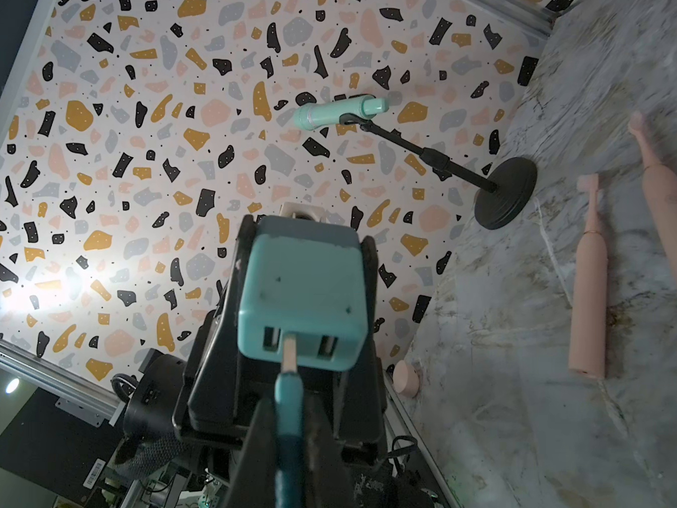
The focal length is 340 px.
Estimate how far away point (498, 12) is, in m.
0.669
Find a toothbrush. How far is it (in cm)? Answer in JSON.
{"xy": [587, 336], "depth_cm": 30.3}
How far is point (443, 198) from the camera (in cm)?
69.8
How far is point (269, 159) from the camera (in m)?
0.708
